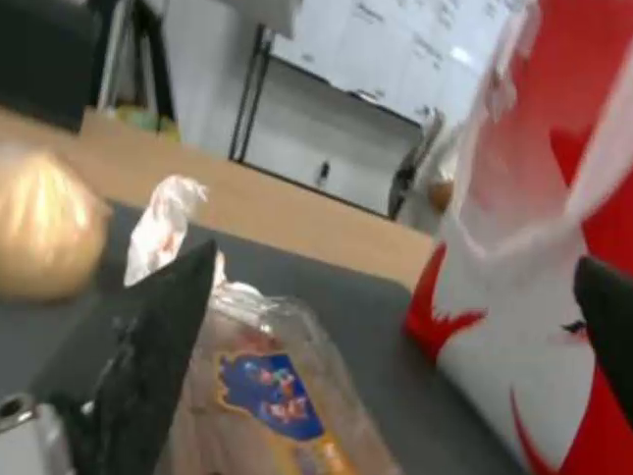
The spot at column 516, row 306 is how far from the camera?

The range from the camera to the spot at column 516, row 306 is 32.7 centimetres.

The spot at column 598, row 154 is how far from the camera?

The range from the camera to the spot at column 598, row 154 is 24.3 centimetres.

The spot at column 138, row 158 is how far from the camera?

The range from the camera to the spot at column 138, row 158 is 57.8 centimetres.

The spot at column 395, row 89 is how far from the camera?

The range from the camera to the spot at column 395, row 89 is 312.4 centimetres.

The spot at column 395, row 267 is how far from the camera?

The range from the camera to the spot at column 395, row 267 is 64.0 centimetres.

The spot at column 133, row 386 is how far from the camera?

The range from the camera to the spot at column 133, row 386 is 8.7 centimetres.

